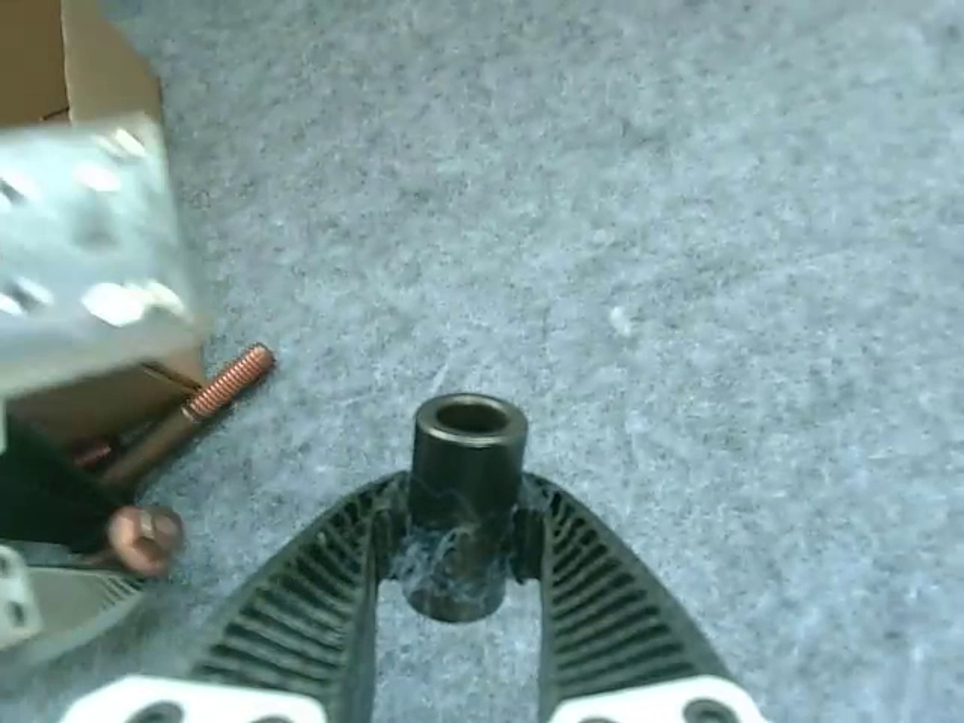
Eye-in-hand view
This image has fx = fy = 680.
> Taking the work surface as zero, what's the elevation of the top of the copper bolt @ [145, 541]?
approx. 0.026 metres
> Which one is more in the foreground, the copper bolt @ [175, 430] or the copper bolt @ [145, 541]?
the copper bolt @ [145, 541]
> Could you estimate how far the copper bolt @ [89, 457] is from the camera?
approx. 0.210 metres
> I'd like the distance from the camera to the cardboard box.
approx. 0.252 metres
